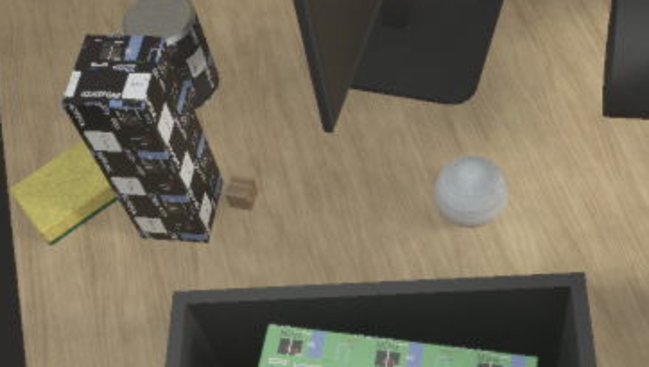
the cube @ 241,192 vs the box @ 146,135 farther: The cube
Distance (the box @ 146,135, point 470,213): 292 millimeters
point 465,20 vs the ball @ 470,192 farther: Point 465,20
